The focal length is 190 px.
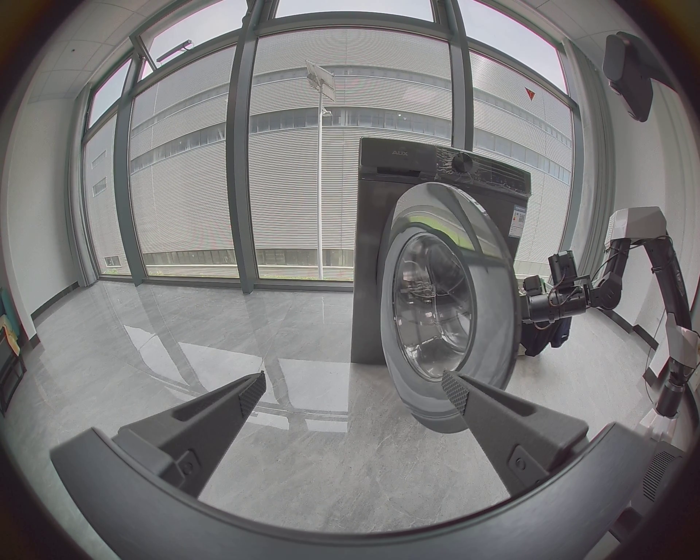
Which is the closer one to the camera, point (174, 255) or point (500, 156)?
point (500, 156)

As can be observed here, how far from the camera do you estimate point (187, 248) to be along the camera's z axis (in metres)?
1.342

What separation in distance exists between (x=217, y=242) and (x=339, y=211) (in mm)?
1015

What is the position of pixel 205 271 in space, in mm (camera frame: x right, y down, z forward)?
(-1274, -76, 1433)

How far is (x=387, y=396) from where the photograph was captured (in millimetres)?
644

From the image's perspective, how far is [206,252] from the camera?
4.467 ft

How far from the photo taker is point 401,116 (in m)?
0.961

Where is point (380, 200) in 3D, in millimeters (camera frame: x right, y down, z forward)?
(88, -223, 505)

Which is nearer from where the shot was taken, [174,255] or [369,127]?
[369,127]

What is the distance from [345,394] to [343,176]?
1.212 metres

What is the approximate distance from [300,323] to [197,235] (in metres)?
1.194

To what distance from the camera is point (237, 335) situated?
91.4 cm

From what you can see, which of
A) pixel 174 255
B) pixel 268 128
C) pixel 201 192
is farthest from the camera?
pixel 174 255

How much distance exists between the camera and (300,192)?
119.4cm

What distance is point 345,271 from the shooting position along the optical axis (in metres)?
1.423

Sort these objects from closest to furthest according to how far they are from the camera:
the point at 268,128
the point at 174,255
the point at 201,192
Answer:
the point at 268,128 < the point at 201,192 < the point at 174,255

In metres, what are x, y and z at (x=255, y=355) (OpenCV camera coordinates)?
(-0.442, 0.357, 0.801)

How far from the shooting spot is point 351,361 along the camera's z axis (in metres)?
0.773

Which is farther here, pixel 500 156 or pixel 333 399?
pixel 500 156

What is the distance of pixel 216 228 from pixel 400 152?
1.443 meters

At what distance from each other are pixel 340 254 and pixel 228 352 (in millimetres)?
944

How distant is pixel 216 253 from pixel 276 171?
2.726ft

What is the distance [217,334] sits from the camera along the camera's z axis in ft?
2.956
